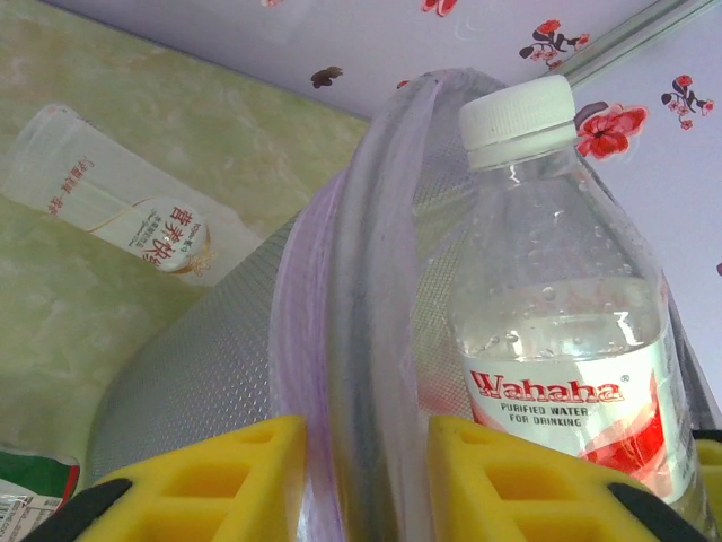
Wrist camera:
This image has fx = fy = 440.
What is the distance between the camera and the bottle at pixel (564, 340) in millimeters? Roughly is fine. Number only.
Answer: 118
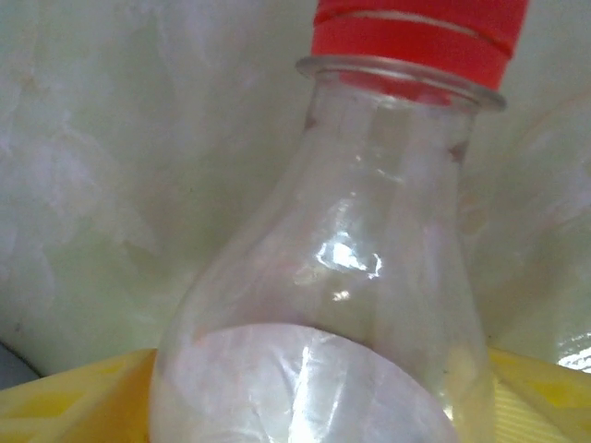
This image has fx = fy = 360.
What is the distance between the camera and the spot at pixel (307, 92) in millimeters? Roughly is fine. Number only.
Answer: 93
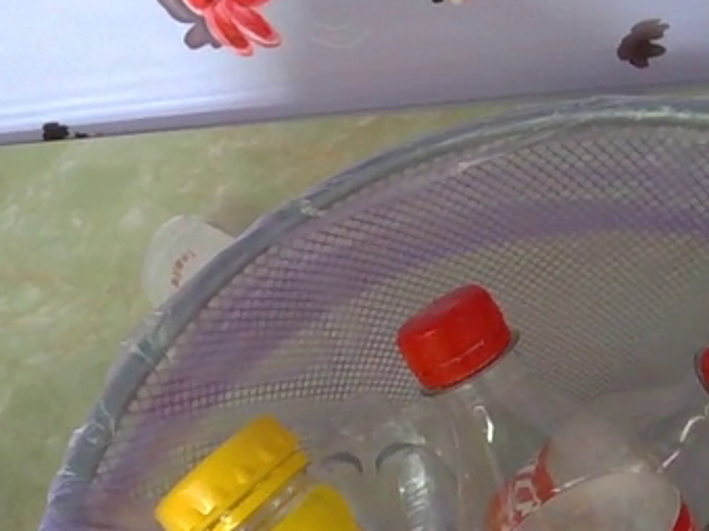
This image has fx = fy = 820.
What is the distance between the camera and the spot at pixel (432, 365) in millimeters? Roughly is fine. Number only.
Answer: 233
